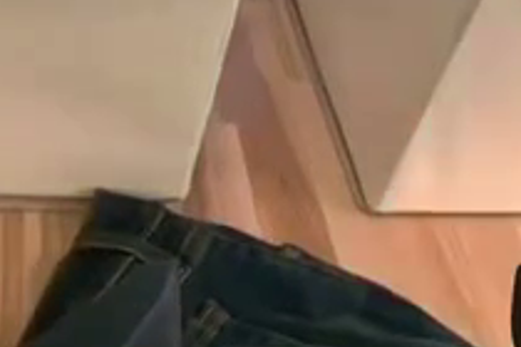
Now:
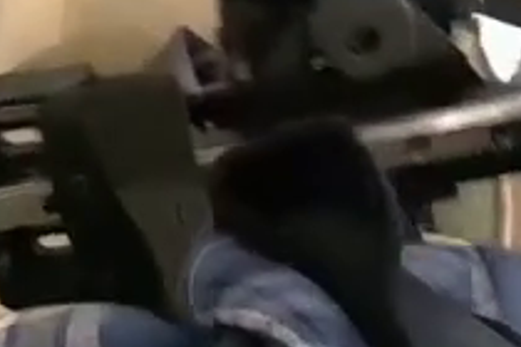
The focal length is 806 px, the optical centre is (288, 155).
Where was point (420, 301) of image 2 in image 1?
on the gripper
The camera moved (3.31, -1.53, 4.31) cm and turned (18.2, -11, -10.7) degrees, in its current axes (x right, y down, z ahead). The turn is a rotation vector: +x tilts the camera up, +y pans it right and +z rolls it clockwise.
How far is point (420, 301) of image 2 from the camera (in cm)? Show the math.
Match in image 1: it moves with the camera, so can't triangulate
Depth: about 9.2 cm
